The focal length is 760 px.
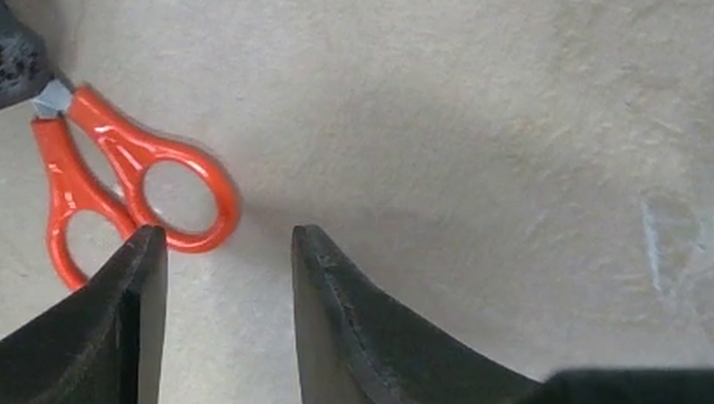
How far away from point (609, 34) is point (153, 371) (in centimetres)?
10.8

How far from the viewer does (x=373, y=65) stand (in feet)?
0.525

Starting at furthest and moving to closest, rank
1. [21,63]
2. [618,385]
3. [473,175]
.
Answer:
[473,175]
[21,63]
[618,385]

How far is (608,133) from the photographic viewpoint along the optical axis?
16.2 centimetres

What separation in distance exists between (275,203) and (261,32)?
0.124ft

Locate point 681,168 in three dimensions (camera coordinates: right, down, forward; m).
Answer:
(0.064, -0.007, 0.164)

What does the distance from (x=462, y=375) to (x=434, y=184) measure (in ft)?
0.294

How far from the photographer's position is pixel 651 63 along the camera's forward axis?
0.519 feet

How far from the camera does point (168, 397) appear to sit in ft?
0.608

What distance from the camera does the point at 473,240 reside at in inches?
6.70

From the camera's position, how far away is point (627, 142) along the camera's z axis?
0.163m

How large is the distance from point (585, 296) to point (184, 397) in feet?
0.313

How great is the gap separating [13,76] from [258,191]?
2.28 inches

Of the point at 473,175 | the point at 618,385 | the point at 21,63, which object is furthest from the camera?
the point at 473,175

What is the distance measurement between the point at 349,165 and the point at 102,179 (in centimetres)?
5.7

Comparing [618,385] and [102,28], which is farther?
[102,28]

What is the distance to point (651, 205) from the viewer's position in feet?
0.545

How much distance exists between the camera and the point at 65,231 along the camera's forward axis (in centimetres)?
17.4

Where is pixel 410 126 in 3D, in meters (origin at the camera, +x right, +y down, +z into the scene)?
(0.011, -0.016, 0.164)

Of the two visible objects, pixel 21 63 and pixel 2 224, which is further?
pixel 2 224

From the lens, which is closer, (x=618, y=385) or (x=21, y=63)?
(x=618, y=385)

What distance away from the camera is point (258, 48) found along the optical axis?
0.160m

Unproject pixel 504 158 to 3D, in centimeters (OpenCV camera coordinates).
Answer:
(3.0, -0.9, 16.5)
